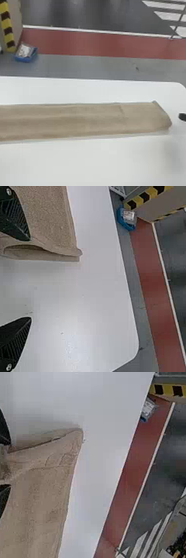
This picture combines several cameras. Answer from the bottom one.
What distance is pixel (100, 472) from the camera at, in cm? 41.8
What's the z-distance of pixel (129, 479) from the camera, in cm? 257.7
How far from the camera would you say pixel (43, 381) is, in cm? 23.9
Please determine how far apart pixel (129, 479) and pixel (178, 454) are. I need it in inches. 79.2
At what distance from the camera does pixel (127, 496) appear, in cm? 280.7
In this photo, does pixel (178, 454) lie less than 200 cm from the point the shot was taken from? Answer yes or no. No
